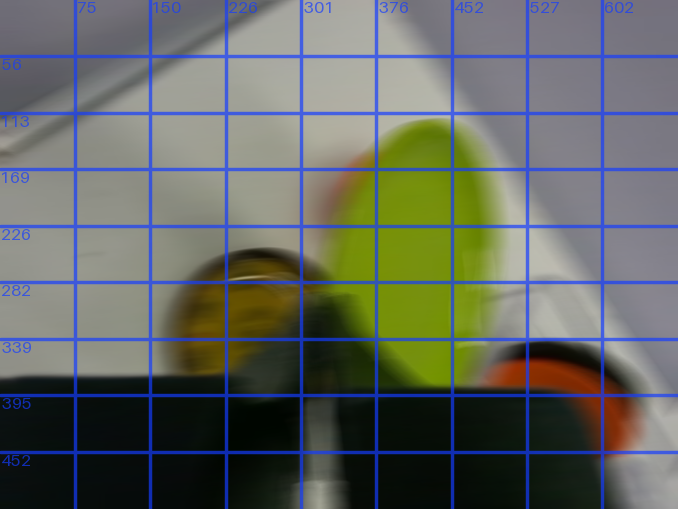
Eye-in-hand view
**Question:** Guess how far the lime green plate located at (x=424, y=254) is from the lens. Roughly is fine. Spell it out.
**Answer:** twenty centimetres

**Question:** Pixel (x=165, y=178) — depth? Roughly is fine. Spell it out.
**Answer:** thirty-five centimetres

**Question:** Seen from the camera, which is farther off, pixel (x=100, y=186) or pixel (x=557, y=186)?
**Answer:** pixel (x=557, y=186)

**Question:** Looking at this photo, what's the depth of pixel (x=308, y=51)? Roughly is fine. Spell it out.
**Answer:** forty-five centimetres

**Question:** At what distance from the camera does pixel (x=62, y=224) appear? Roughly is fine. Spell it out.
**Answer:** thirty centimetres

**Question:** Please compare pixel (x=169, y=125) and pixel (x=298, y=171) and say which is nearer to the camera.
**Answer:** pixel (x=169, y=125)

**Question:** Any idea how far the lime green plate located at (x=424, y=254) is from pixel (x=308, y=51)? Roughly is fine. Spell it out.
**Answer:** thirty-four centimetres

